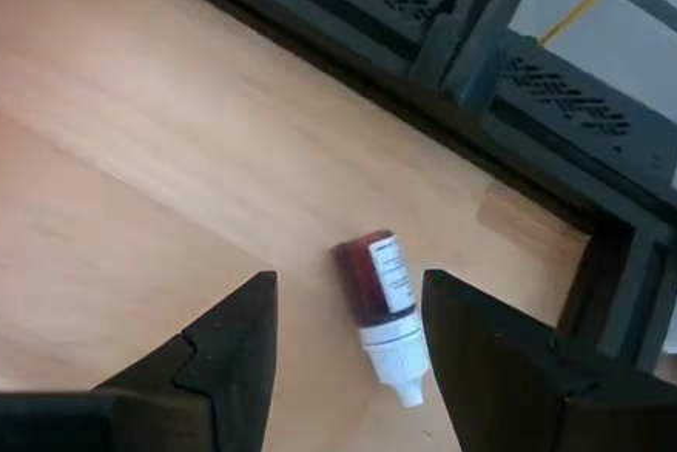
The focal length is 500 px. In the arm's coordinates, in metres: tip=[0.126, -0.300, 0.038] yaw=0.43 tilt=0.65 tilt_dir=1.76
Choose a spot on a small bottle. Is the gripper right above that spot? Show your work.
Small bottle: pixel (375, 273)
Spot straight below the gripper: (314, 301)
Gap right in the picture ≈ 0.015 m
Gap up in the picture ≈ 0.006 m
Picture right, in the arm's axes = (cos(yaw), sin(yaw)) = (cos(0.43), sin(0.43)) = (0.909, 0.417)
Picture up, in the arm's axes = (-sin(yaw), cos(yaw)) = (-0.417, 0.909)
Move = gap right · picture right + gap up · picture up = 0.015 · (0.909, 0.417) + 0.006 · (-0.417, 0.909) = (0.011, 0.012) m
Target = tip + move = (0.126, -0.300) + (0.011, 0.012) = (0.137, -0.288) m
Distance to move = √(0.011² + 0.012²) = 0.016 m
Lined up (within 0.02 m)? 0.016 < 0.02, so yes
